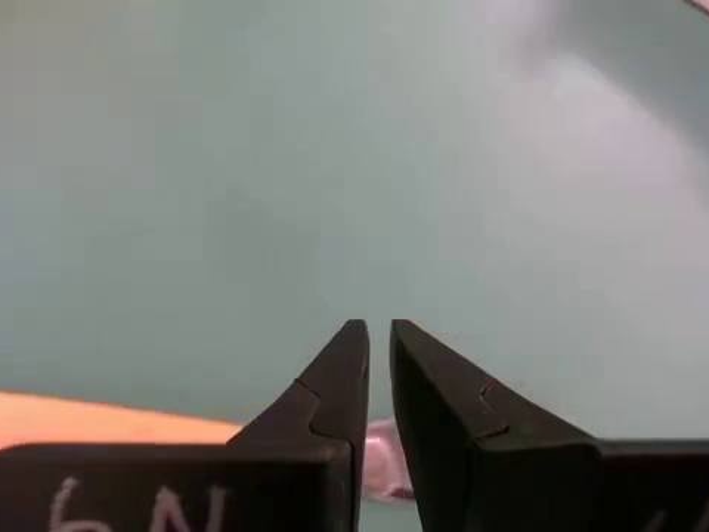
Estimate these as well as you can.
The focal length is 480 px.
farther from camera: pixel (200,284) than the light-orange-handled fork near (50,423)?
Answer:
yes
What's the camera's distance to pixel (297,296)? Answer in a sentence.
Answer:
Looking through the camera, pixel (297,296) is about 17.8 centimeters away.
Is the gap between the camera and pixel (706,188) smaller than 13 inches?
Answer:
yes
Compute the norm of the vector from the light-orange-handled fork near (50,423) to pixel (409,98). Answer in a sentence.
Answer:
Taking depth into account, the light-orange-handled fork near (50,423) and pixel (409,98) are 19.3 centimeters apart.
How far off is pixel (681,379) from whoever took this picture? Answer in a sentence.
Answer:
The range from the camera to pixel (681,379) is 16.5 centimeters.
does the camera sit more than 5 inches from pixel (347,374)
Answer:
no
